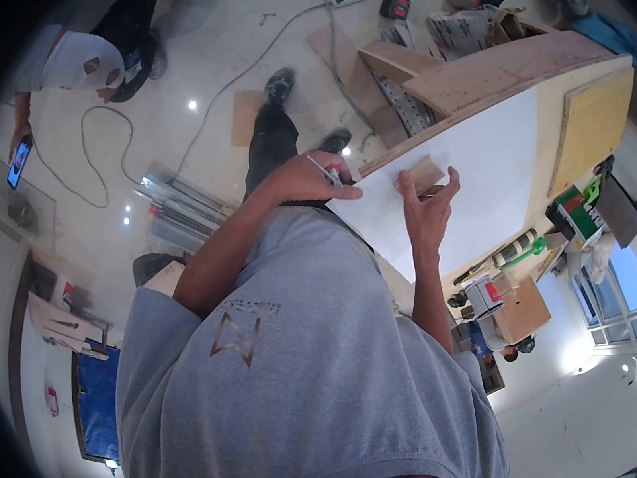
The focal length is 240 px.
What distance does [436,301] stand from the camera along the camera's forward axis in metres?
0.380

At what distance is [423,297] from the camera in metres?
0.391

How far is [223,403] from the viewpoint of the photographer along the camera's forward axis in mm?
140

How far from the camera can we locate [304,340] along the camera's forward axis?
0.197m

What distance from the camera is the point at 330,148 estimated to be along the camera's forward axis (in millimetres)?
1166

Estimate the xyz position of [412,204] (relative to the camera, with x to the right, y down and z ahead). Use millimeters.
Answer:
(157, -60, 386)

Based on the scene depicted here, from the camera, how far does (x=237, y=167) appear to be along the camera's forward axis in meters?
1.198

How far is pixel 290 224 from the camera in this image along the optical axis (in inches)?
17.86

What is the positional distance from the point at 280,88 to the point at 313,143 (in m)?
0.386

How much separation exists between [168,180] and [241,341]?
1.219 metres

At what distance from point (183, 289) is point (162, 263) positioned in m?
1.051

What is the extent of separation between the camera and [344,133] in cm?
119.6

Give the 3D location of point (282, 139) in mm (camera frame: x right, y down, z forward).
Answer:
(-101, -271, 622)

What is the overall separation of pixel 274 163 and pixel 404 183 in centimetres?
31.7

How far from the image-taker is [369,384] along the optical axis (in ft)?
0.554

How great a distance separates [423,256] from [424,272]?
2.7 cm

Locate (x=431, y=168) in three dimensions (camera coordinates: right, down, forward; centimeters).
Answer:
(19.4, -12.6, 38.0)

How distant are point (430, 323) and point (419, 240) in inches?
5.93
